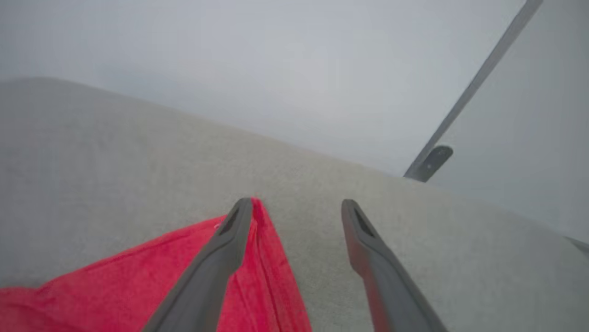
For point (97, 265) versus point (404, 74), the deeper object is point (404, 74).
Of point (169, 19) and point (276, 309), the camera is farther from point (169, 19).
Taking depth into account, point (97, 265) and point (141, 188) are 3.7 inches apart.
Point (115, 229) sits 9.4 inches from the camera.
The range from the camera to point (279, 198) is 11.2 inches.
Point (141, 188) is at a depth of 10.8 inches.
